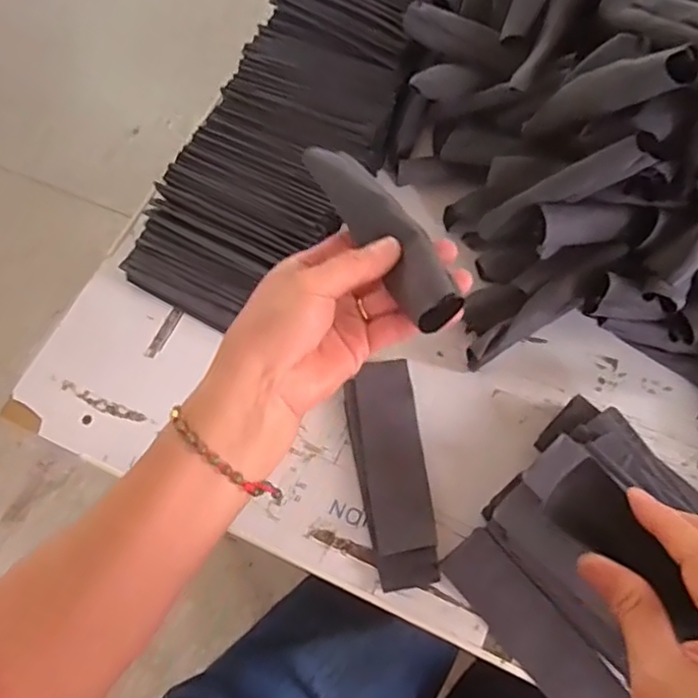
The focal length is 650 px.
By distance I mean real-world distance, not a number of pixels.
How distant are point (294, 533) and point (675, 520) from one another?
284mm

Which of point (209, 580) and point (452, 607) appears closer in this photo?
point (452, 607)

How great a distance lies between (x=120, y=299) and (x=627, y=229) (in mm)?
423

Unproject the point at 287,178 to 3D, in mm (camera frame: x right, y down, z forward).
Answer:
(-55, -151, 580)

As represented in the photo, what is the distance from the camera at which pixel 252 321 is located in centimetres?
35.2

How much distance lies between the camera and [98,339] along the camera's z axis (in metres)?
0.569

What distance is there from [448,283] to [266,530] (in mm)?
256

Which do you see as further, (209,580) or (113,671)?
(209,580)

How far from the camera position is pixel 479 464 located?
511 millimetres

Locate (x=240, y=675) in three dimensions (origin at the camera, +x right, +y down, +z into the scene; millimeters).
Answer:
(-86, 258, 518)

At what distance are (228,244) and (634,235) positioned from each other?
1.086ft

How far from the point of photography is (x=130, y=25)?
194.3 centimetres

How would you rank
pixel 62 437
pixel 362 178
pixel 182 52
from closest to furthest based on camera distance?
pixel 362 178 < pixel 62 437 < pixel 182 52

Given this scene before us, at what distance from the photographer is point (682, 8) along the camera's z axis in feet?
1.425

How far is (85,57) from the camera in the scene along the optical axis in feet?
6.285

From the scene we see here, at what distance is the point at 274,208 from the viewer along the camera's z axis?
57.2 centimetres

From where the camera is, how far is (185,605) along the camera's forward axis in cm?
120.1

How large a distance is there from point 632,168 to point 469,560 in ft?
0.975

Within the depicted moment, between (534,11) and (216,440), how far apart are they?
437mm

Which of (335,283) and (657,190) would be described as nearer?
(335,283)

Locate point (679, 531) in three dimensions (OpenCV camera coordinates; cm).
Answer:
(14.7, 8.1, 29.2)

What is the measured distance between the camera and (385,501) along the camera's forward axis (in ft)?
1.612

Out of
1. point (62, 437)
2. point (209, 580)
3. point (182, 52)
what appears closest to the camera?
point (62, 437)
